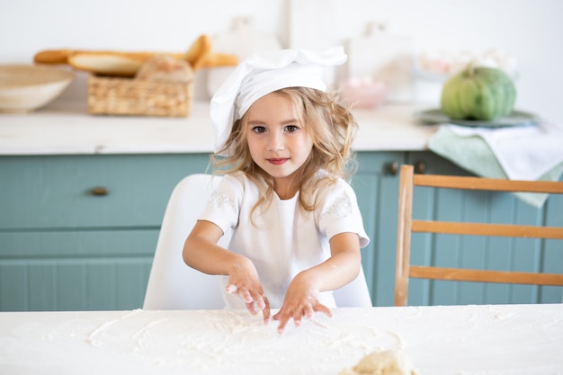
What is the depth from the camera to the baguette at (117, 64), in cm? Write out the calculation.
Edge pixels: (68, 56), (150, 58)
Actual size across the view ~ 25.4 cm
Size in the image = sqrt((150 - 68)**2 + (58 - 56)**2) = 82 px
Focal length ~ 790 px
Depth = focal length * actual size / size in the image = 790 * 25.4 / 82 = 244.7 cm
